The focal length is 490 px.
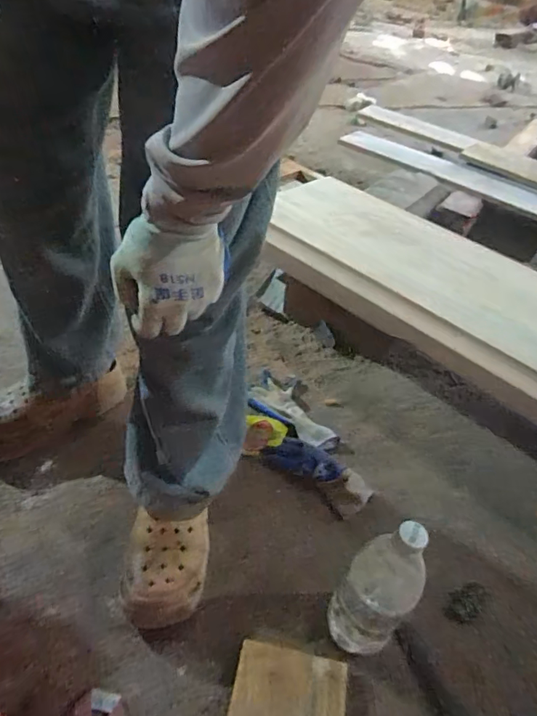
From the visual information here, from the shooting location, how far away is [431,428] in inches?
36.46

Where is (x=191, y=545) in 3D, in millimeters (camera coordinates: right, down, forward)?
(-104, 254, 663)

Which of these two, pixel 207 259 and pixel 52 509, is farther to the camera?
pixel 52 509

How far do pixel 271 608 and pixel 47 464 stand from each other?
0.418m

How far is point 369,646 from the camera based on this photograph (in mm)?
600

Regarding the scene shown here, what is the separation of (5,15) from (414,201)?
1.093m

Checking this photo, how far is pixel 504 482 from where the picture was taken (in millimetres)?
850

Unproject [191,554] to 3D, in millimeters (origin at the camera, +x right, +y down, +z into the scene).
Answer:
(-103, 262, 656)

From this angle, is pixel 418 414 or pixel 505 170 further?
pixel 505 170

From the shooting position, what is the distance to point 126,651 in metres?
0.601

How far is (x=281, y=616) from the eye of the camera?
66.6cm

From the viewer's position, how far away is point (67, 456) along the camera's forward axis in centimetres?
79.4

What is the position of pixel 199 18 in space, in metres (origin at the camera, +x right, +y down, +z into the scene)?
(-0.035, -0.172, 0.249)

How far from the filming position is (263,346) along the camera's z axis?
1057mm

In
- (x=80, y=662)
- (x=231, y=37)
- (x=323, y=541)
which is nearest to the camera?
(x=231, y=37)

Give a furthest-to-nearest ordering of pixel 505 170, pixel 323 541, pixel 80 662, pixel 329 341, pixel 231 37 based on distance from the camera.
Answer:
pixel 505 170
pixel 329 341
pixel 323 541
pixel 80 662
pixel 231 37

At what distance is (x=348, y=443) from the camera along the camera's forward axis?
0.867m

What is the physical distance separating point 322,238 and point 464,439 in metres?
0.543

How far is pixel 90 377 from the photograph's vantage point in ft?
2.690

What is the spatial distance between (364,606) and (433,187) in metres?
1.187

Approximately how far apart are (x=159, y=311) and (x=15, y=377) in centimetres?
64.8

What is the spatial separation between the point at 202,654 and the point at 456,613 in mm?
345

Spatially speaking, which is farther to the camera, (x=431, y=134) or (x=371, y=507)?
(x=431, y=134)
